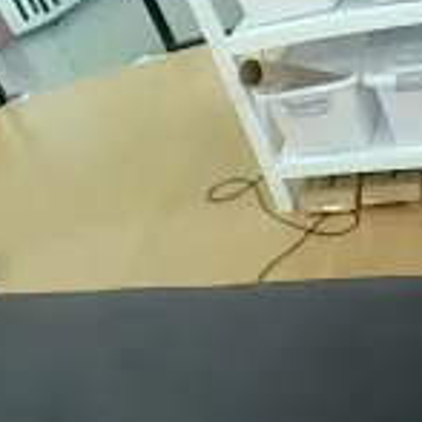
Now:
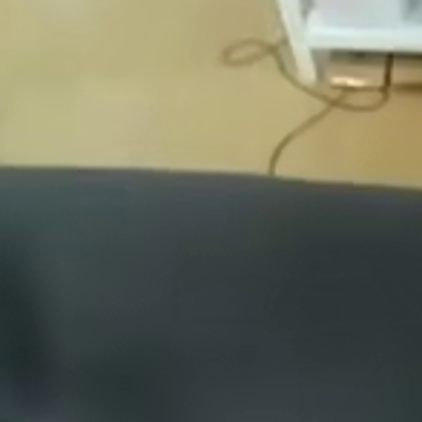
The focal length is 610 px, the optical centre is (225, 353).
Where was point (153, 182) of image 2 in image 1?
[67, 300]
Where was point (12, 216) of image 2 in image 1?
out of view
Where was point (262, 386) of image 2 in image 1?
out of view
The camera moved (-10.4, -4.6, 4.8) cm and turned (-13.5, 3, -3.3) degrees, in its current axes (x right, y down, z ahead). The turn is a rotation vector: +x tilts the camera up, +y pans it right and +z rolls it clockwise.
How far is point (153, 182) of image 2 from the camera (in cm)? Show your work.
Match in image 1: (67, 300)
Lens distortion: too large to triangulate
Depth ≈ 43.4 cm
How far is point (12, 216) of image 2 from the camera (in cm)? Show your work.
Match in image 1: out of view, so can't triangulate
Depth ≈ 46.6 cm
